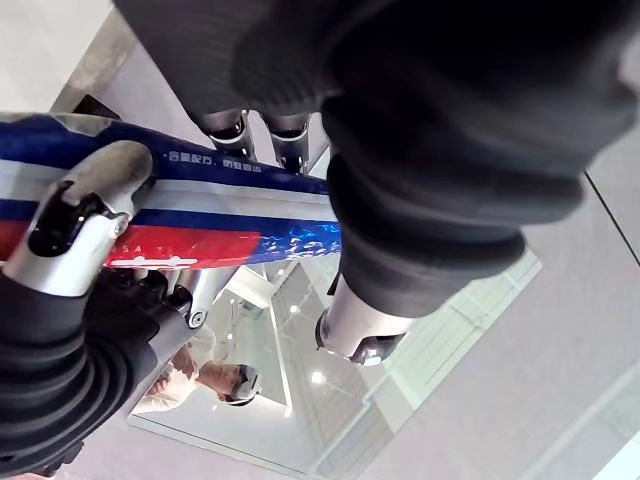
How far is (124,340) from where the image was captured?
0.318 ft

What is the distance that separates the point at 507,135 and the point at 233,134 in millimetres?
92

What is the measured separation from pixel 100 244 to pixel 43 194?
0.02 meters

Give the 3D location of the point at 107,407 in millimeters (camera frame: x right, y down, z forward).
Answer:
(-64, 46, 90)

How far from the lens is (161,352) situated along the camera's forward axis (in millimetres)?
143

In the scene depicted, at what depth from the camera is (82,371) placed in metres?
0.08

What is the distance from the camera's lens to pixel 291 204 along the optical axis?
125mm

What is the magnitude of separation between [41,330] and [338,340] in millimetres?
81

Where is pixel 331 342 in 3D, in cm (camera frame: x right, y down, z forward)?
(0.2, 3.5, 11.5)

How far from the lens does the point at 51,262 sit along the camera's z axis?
6.5 cm

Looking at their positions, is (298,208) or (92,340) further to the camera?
(298,208)

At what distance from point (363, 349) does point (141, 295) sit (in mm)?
106

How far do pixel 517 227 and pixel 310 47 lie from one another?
0.186ft

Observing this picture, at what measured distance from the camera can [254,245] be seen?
0.12 m

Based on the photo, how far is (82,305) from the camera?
7.6 cm

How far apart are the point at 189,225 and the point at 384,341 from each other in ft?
0.25

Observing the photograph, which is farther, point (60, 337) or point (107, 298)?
point (107, 298)

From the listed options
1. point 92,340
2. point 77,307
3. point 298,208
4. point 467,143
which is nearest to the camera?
point 467,143

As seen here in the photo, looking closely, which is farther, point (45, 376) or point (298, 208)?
point (298, 208)

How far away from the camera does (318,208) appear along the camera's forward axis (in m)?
0.13

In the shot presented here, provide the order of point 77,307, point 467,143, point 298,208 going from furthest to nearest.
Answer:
point 298,208
point 77,307
point 467,143

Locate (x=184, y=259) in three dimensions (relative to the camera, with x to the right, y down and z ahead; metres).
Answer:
(-0.048, 0.003, 0.103)

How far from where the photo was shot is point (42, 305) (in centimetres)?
6.6
